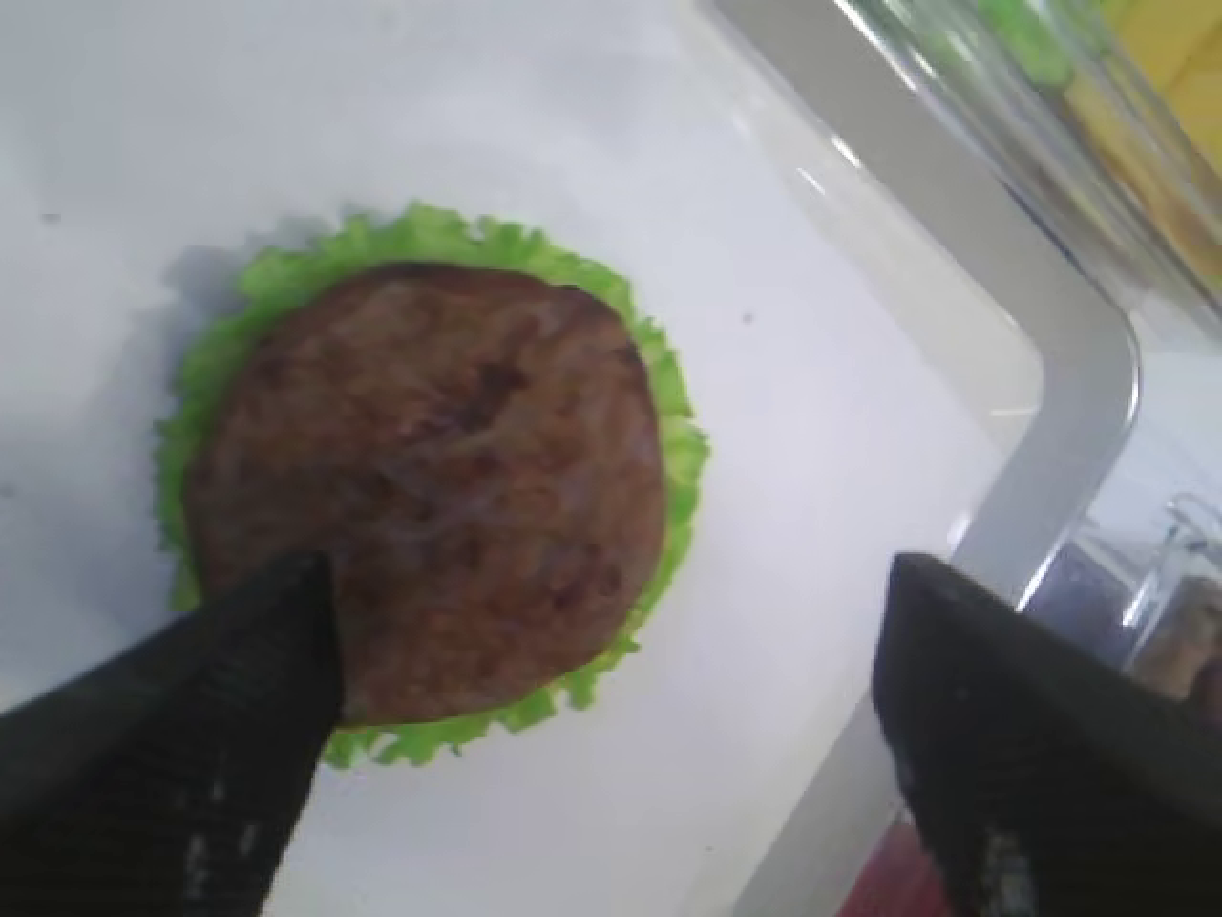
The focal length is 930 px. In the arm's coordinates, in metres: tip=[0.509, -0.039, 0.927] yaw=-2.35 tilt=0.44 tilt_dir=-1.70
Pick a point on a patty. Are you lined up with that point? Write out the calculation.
Patty: pixel (430, 505)
Where the gripper would land: (517, 539)
Error right in the picture ≈ -0.016 m
Error up in the picture ≈ 0.007 m
Picture right, in the arm's axes = (cos(yaw), sin(yaw)) = (cos(-2.35), sin(-2.35)) = (-0.703, -0.711)
Picture up, in the arm's axes = (-sin(yaw), cos(yaw)) = (0.711, -0.703)
Move = error right * picture right + error up * picture up = -0.016 * (-0.703, -0.711) + 0.007 * (0.711, -0.703) = (0.016, 0.006) m
Target = tip + move = (0.509, -0.039) + (0.016, 0.006) = (0.525, -0.033) m
Distance to move = sqrt(0.016^2 + 0.006^2) = 0.017 m
Lined up (within 0.02 m)? 0.017 < 0.02, so yes
